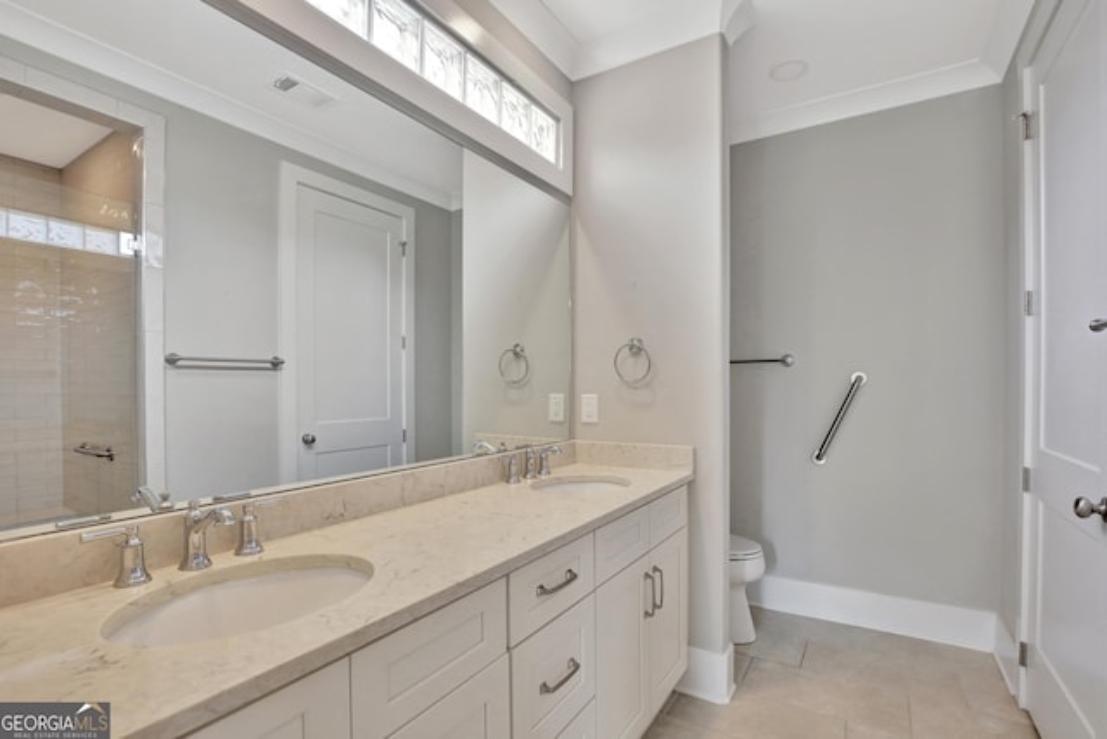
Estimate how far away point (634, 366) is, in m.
2.148
